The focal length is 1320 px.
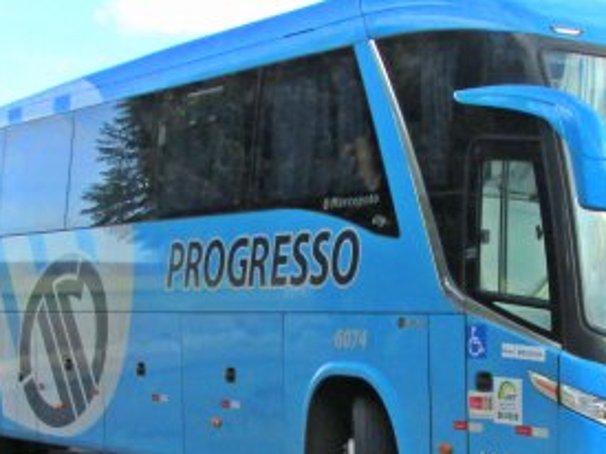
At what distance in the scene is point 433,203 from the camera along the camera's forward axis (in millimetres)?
8349

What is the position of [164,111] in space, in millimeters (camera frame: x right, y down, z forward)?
(-1205, -1006, 11566)

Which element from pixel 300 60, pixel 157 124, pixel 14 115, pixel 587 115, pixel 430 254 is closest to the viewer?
pixel 587 115

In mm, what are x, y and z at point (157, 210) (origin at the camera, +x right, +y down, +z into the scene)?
(-1247, -142, 11416)

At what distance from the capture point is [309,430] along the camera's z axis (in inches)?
371

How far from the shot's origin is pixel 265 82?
10.2 m

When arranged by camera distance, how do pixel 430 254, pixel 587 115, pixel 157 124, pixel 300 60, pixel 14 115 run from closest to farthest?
pixel 587 115 < pixel 430 254 < pixel 300 60 < pixel 157 124 < pixel 14 115

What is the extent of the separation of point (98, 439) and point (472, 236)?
553 centimetres

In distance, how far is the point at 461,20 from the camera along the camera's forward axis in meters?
8.32

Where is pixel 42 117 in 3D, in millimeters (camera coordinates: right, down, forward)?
(-2643, -1110, 13589)

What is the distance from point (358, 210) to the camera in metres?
9.05

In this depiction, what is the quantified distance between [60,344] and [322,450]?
4.41 meters

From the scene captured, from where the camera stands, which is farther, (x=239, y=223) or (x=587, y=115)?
(x=239, y=223)

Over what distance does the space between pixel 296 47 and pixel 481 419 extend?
11.1 feet

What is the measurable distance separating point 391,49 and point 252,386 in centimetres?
289

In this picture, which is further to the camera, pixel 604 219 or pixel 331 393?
pixel 331 393

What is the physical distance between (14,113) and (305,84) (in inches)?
214

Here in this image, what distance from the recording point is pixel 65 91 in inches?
525

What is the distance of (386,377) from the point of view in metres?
8.67

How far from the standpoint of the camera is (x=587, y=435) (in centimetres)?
719

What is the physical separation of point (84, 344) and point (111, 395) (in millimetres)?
687

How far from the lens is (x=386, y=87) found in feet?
29.0

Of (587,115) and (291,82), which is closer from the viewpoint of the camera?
(587,115)
